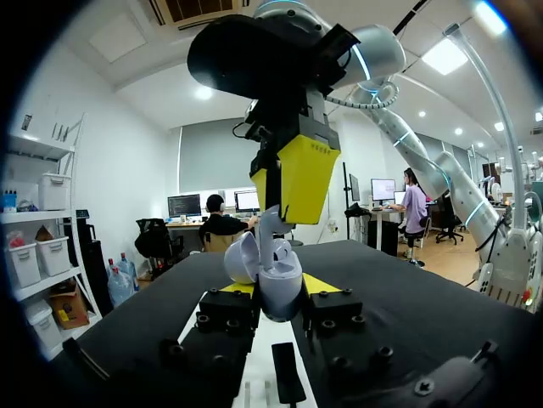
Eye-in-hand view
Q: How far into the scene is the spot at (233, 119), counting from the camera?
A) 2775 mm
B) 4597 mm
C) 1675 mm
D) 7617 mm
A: A
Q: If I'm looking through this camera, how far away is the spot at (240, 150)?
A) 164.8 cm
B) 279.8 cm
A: B
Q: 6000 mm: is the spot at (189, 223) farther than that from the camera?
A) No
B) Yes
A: A
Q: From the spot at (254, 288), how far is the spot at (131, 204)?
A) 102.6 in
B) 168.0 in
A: A
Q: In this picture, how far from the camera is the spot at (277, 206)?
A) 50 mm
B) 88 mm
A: B
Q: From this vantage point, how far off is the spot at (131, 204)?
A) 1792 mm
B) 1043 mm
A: A
